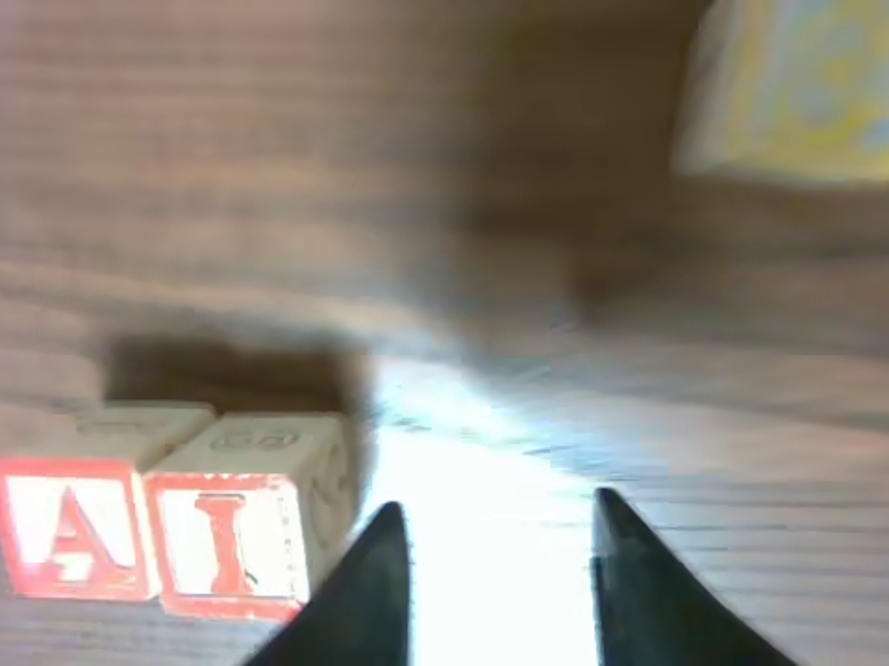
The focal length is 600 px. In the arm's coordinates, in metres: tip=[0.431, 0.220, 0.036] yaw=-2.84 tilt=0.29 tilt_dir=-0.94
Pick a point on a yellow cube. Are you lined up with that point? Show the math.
Yellow cube: at (843, 84)
Where the gripper would land: (502, 456)
Error right in the image ≈ 0.051 m
Error up in the image ≈ 0.072 m
Image right, in the arm's axes = (cos(yaw), sin(yaw)) = (cos(-2.84), sin(-2.84)) = (-0.955, -0.297)
Image up, in the arm's axes = (-sin(yaw), cos(yaw)) = (0.297, -0.955)
Move = error right * image right + error up * image up = 0.051 * (-0.955, -0.297) + 0.072 * (0.297, -0.955) = (-0.027, -0.084) m
Target = tip + move = (0.431, 0.220) + (-0.027, -0.084) = (0.404, 0.136) m
Length of the move = sqrt((-0.027)^2 + (-0.084)^2) = 0.088 m
Lined up (within 0.02 m)? 0.088 >= 0.02, so no
